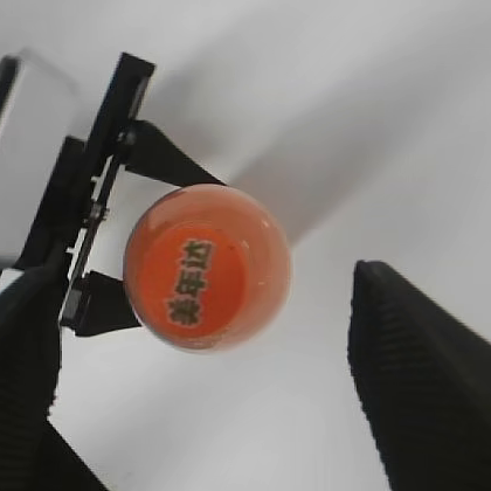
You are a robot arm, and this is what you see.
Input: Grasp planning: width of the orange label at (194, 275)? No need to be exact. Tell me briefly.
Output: Somewhere near 3 cm.
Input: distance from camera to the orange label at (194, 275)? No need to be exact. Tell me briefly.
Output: I'd estimate 15 cm.
